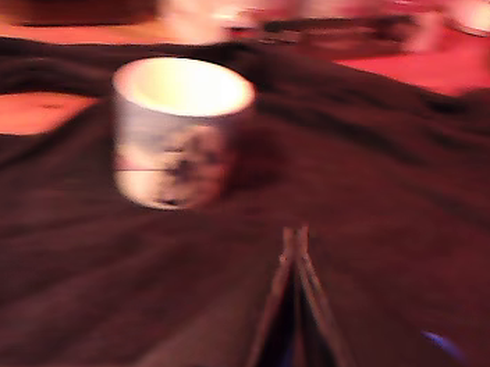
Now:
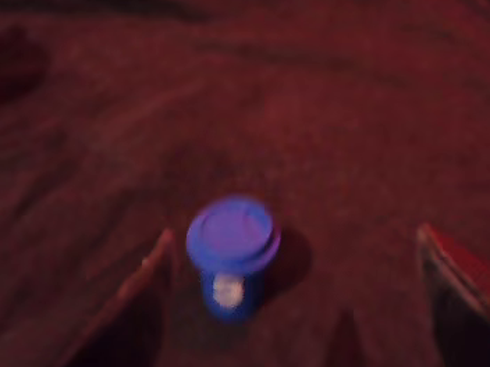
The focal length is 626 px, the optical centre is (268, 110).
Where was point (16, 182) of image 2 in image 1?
[252, 254]
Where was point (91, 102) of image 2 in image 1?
[314, 207]
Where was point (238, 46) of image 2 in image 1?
[440, 196]
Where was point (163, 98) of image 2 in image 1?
[370, 221]
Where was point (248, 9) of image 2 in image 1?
[454, 166]
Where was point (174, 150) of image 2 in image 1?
[373, 269]
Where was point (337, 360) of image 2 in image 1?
out of view
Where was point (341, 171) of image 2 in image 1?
out of view
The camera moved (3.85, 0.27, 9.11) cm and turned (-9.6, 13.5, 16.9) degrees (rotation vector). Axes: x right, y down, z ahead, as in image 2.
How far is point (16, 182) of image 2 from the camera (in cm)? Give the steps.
In image 1: (252, 254)
Lens distortion: small
Without the rotation = (252, 254) rotated by (9.6, -13.5, -16.9) degrees = (133, 170)
Shift in x = 133 - 16 = 117 px
Pixels from centre = 133 - 268 = -135 px
Depth = (focal length · move right - pixels from centre · move ahead) / shift = (626 · 3.85 - (-135) · 9.11) / 117 = (2410.1 - (-1229.85)) / 117 = 3639.95 / 117 = 31.1 cm
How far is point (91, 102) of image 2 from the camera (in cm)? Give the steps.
In image 1: (314, 207)
Lens distortion: small
Without the rotation = (314, 207) rotated by (9.6, -13.5, -16.9) degrees = (178, 107)
Shift in x = 178 - 91 = 87 px
Pixels from centre = 178 - 268 = -90 px
Depth = (focal length · move right - pixels from centre · move ahead) / shift = (626 · 3.85 - (-90) · 9.11) / 87 = (2410.1 - (-819.9)) / 87 = 3230 / 87 = 37.1 cm
